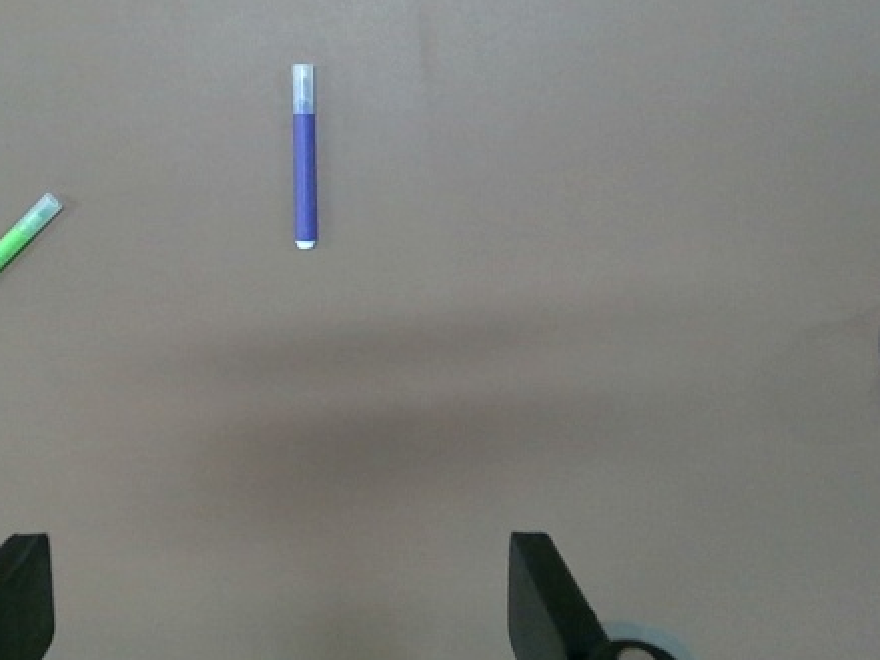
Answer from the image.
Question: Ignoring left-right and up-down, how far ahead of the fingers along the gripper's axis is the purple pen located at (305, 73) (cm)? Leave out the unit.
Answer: 40.8

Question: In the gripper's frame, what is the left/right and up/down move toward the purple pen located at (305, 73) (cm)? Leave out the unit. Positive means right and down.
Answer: -0.9, -15.9

